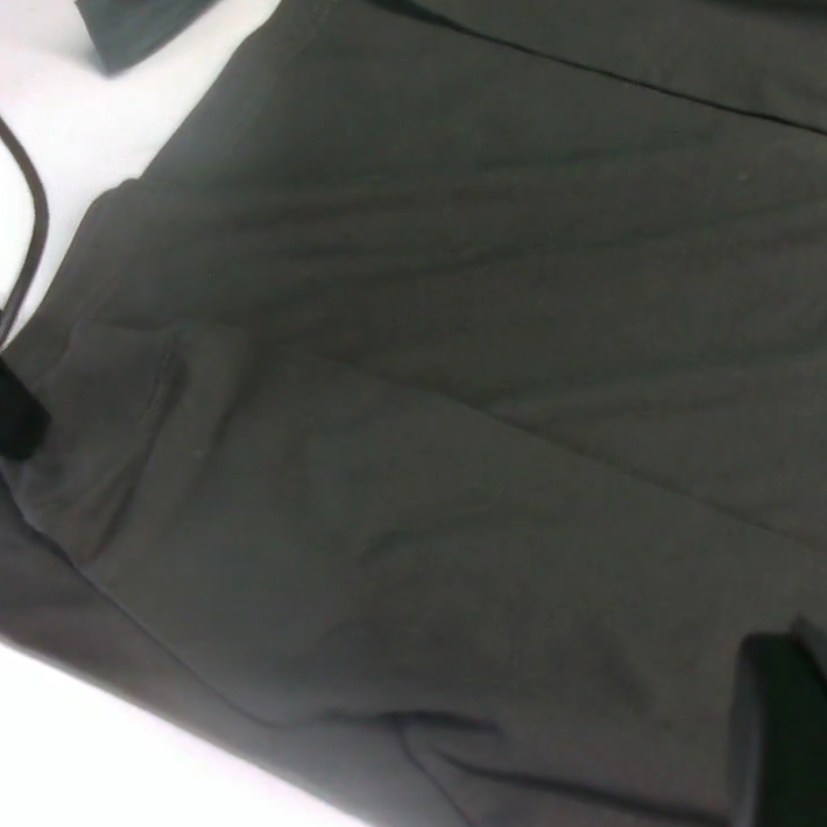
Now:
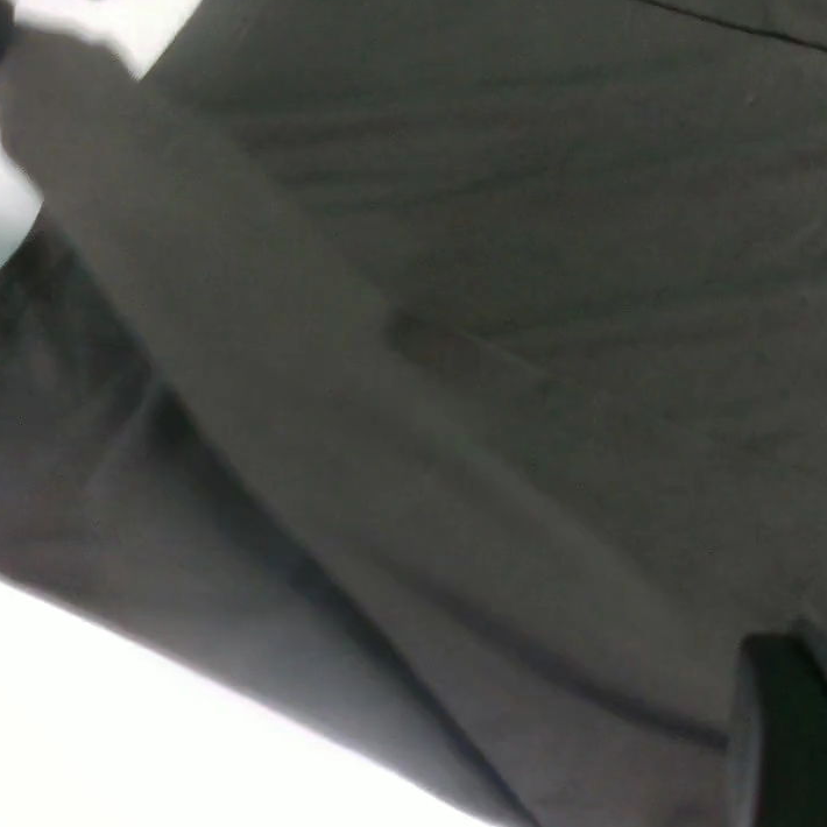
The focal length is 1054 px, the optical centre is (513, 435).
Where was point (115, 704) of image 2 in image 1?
[119, 772]
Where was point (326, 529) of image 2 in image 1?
[331, 596]
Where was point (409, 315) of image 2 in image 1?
[413, 385]
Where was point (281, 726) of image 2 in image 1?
[284, 794]
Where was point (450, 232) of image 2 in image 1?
[453, 304]
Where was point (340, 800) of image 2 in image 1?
out of view
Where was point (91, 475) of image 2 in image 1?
[99, 543]
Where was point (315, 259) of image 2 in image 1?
[321, 330]
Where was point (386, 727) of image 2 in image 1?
[388, 795]
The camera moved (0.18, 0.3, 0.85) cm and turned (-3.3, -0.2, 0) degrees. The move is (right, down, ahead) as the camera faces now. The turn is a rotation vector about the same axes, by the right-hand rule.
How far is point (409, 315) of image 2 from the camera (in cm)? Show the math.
In image 1: (413, 385)
Lens distortion: small
Without the rotation = (413, 385) rotated by (3.3, 0.2, 0) degrees = (416, 324)
Parallax in y = 324 - 315 = 9 px, too small to triangulate
Depth ≈ 42.6 cm
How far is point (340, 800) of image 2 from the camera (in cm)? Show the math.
In image 1: out of view, so can't triangulate
Depth ≈ 35.8 cm
